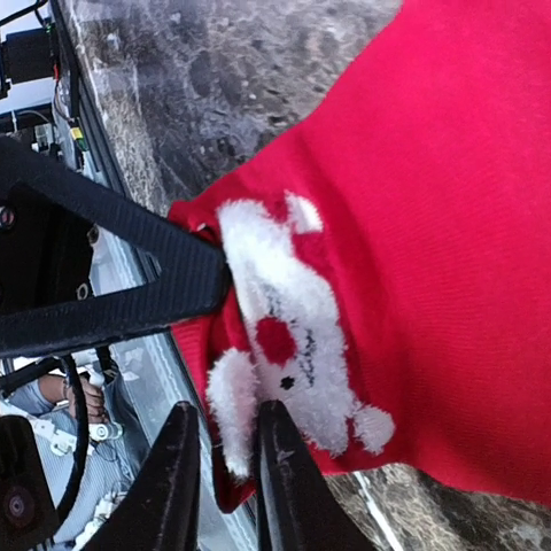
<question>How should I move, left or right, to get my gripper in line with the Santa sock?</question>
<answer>Right</answer>
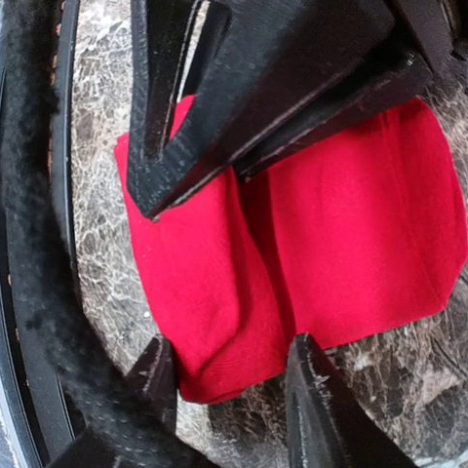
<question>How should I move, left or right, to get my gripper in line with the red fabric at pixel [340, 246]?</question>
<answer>Right</answer>
